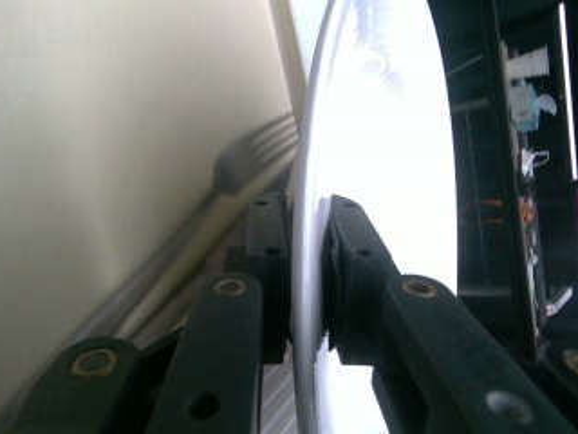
The difference in camera distance, the fork seen at (250, 172) minus the spot at (270, 235), is 13 centimetres.
The difference in camera distance, the spot at (170, 150) minus the spot at (288, 301), is 9 centimetres.
The difference in camera distance, the spot at (221, 221) minus the spot at (130, 313), is 5 centimetres.
The difference in camera distance, the spot at (515, 60) minus the spot at (250, 317), is 108 centimetres.
The distance separating the fork seen at (250, 172) and the spot at (130, 313) is roughly 10 centimetres.
Measured in 3D, the distance from the spot at (288, 301) to the spot at (221, 221) is 12 centimetres.
Straight-line distance, the spot at (170, 150) to the spot at (515, 60): 127 centimetres.
